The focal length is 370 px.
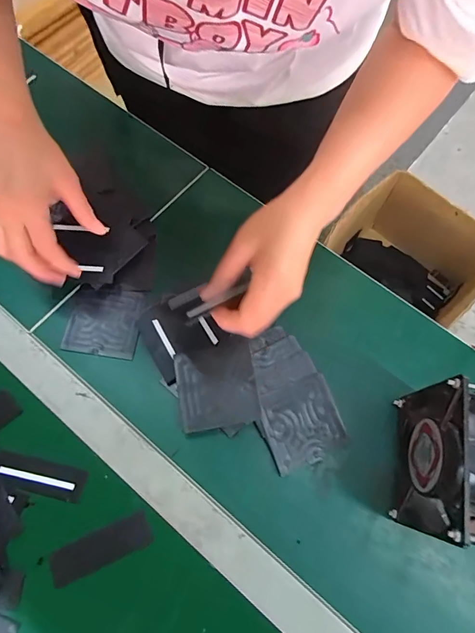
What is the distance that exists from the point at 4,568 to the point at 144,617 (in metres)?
0.136

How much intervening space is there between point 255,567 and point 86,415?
21.9cm

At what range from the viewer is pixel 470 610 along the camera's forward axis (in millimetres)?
326

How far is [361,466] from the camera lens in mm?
371

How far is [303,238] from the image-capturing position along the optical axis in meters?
0.307

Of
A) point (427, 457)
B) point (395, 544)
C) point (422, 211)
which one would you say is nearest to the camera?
point (427, 457)

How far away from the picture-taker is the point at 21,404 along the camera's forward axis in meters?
0.394

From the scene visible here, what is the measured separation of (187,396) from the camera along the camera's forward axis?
0.365 metres

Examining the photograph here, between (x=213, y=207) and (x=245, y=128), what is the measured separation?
0.394 ft

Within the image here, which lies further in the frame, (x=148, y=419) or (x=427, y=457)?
(x=148, y=419)

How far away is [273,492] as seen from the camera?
355mm

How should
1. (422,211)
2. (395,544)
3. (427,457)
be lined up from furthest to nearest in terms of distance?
(422,211) > (395,544) > (427,457)

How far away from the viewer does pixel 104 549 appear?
347mm

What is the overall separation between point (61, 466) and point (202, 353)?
0.180 meters

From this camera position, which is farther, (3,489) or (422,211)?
(422,211)

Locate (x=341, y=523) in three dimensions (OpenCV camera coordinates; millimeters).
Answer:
(99, 197, 348)

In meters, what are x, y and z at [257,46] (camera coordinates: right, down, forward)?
(0.016, -0.205, 0.287)

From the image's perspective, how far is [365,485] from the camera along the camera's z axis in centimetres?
36.3

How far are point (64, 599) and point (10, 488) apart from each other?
0.113 meters

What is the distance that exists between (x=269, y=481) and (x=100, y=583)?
177mm

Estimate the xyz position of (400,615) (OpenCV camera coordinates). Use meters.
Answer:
(0.145, 0.265, 0.321)

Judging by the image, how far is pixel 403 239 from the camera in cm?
112.4

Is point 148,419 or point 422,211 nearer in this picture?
point 148,419
